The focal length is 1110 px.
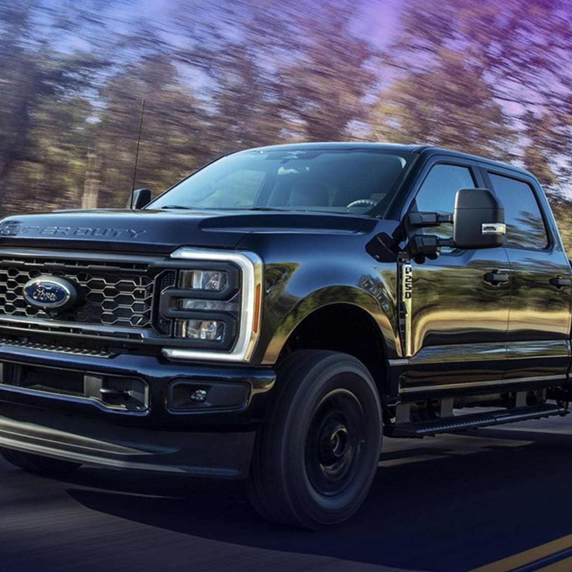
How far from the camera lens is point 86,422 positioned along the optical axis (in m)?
5.33

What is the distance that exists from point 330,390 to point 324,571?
100 cm

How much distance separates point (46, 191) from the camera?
54.1 ft

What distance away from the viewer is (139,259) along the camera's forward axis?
5281mm

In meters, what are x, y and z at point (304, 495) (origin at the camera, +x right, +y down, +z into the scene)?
(0.09, 1.02, 5.39)

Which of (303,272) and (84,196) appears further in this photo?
(84,196)

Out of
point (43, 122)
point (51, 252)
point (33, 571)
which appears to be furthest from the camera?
point (43, 122)

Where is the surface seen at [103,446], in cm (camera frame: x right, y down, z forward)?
(-86, 75, 524)

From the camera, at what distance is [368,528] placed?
18.8 ft

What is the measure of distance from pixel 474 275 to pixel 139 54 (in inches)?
448

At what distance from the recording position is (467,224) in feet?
20.2

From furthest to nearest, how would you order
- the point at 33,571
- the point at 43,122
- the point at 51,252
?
1. the point at 43,122
2. the point at 51,252
3. the point at 33,571

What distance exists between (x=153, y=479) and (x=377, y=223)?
6.52 ft

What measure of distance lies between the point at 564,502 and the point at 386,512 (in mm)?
1247

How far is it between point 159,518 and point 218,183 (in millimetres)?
2400

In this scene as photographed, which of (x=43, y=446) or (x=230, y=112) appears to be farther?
(x=230, y=112)

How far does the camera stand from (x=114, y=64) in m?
16.8

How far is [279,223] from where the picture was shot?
5.72 meters

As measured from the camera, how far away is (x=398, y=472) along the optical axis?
7483 mm

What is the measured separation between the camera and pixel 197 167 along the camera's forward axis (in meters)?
17.5

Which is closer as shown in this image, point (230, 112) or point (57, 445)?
point (57, 445)

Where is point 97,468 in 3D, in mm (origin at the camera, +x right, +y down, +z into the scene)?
(-1147, 1111, 6807)

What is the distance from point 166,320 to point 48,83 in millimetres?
11613
